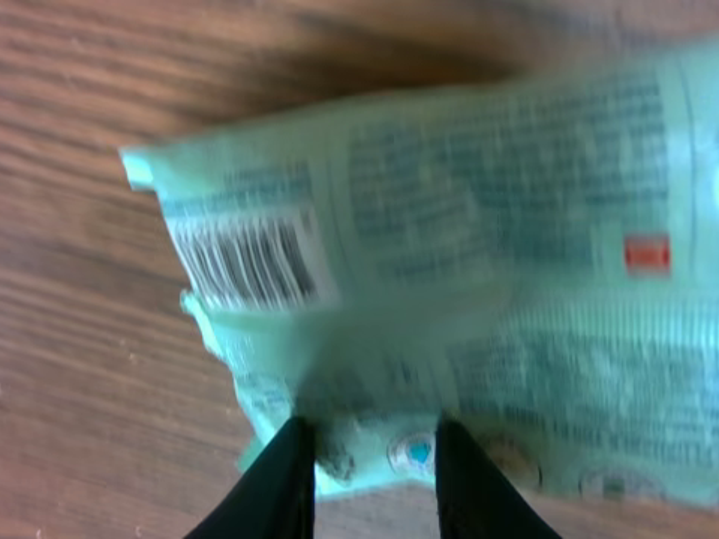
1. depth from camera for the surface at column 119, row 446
around 0.130 metres
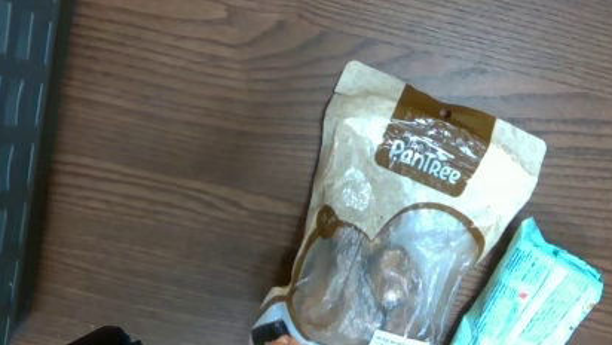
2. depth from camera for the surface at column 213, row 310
around 0.361 metres
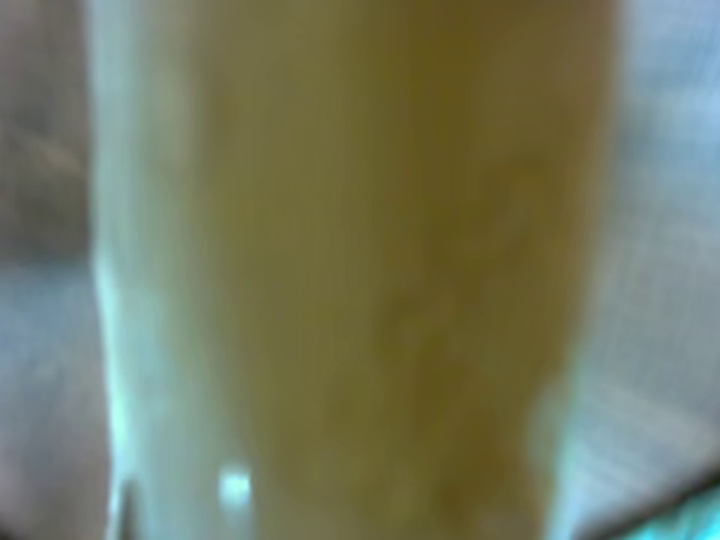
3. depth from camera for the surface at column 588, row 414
around 0.192 metres
